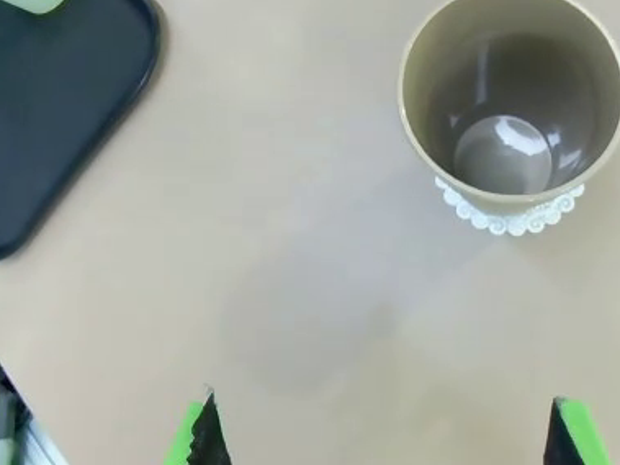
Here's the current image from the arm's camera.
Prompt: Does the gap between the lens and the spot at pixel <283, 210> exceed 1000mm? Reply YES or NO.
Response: NO

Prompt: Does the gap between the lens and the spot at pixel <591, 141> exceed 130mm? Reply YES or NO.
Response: YES

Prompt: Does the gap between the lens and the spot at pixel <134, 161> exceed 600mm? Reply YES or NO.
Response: NO

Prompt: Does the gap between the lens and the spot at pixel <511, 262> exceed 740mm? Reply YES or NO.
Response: NO

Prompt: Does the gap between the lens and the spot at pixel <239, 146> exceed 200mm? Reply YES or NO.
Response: YES

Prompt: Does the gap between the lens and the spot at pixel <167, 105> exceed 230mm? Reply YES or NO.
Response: YES

